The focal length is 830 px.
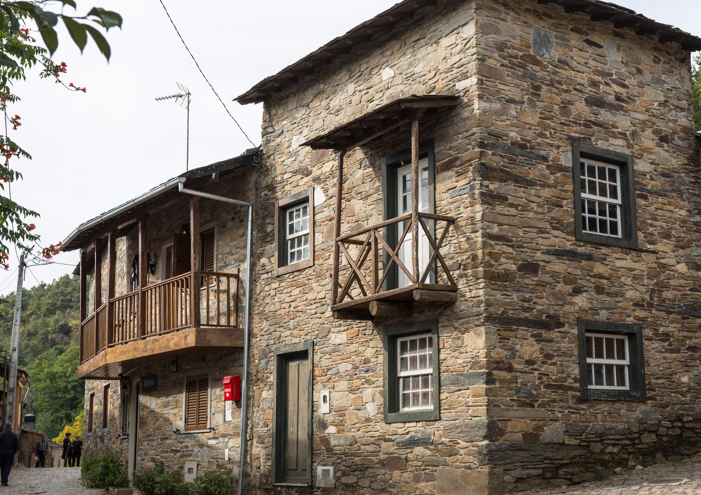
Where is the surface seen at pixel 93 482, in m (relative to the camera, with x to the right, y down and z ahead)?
(-5.54, 5.06, 18.15)

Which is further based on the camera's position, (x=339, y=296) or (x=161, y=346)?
(x=161, y=346)

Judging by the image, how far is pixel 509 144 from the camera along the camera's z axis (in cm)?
1083

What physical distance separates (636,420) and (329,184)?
5708 mm

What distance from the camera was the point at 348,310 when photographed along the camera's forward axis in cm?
1132

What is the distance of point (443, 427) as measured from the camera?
34.1 feet

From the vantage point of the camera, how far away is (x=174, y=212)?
56.2ft

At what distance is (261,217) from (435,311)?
4.79 m

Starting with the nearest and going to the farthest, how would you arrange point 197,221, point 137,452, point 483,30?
1. point 483,30
2. point 197,221
3. point 137,452

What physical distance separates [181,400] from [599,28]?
9949 mm

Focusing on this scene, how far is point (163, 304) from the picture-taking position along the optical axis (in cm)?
1439

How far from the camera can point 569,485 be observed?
10.3 meters

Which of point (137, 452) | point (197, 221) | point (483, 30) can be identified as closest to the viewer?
point (483, 30)

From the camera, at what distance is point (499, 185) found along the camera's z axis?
1062cm

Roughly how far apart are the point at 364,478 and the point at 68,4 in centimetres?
948

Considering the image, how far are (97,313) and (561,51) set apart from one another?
33.3ft

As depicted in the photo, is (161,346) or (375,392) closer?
(375,392)

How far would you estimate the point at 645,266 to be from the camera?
11.7 metres

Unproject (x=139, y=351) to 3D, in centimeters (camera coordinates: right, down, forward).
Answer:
(-368, 181, 1466)

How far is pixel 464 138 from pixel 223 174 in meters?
5.51

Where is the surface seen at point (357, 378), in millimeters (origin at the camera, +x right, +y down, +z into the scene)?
(105, 1880, 11978)

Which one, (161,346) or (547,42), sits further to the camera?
(161,346)

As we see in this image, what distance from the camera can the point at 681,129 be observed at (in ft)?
41.4
